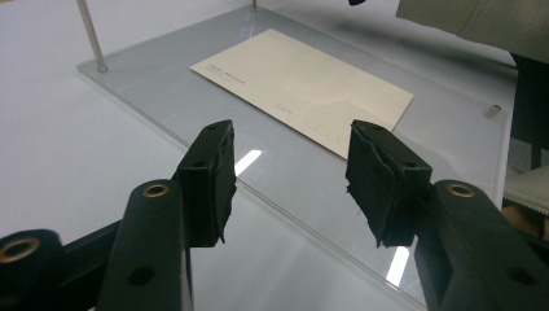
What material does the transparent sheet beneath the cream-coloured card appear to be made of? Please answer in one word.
Acrylic
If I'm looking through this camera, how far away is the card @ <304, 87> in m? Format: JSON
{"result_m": 0.273}
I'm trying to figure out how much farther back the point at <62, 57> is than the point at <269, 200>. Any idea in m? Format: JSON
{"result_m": 0.070}
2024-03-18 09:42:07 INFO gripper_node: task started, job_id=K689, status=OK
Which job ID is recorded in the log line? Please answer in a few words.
The job ID is K689.
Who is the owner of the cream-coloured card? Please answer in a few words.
The photo cannot show that.
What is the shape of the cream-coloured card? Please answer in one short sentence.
The cream-coloured card is rectangular.
